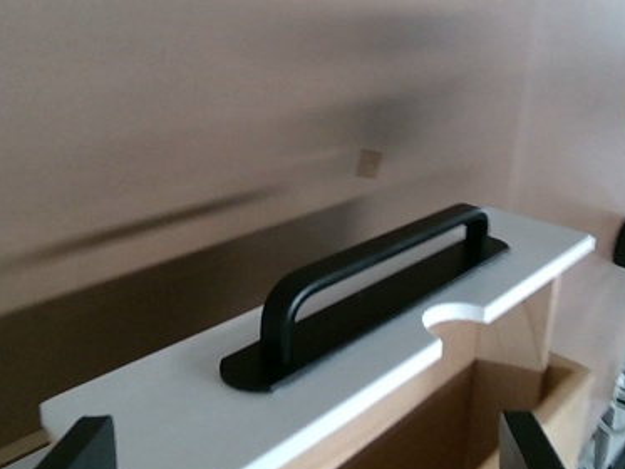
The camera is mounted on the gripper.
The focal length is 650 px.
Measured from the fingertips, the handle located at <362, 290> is 17 cm away.
